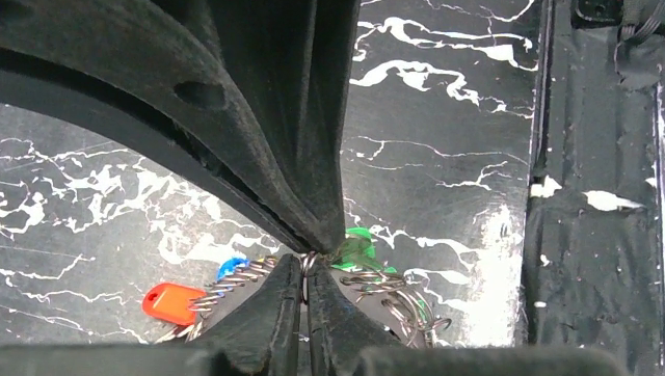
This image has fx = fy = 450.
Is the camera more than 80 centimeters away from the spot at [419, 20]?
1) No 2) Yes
1
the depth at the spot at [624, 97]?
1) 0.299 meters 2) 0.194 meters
1
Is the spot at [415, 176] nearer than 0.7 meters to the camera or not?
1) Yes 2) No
1
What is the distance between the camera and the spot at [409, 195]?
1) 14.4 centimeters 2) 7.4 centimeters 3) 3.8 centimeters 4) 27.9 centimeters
4
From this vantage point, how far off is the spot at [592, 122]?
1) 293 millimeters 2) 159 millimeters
1
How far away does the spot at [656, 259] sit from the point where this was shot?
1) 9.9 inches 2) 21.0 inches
1
